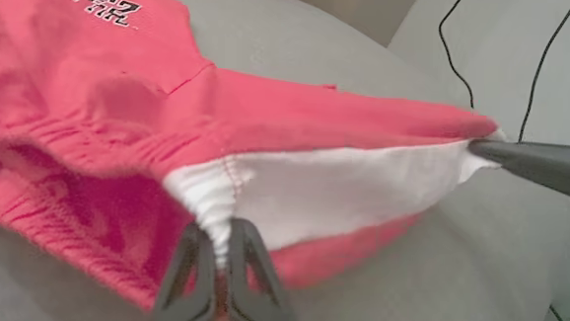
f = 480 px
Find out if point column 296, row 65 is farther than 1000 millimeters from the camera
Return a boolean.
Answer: false
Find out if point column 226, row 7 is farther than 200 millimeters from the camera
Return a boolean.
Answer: true
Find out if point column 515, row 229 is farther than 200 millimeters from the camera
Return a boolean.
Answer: true
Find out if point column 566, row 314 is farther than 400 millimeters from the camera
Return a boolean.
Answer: true
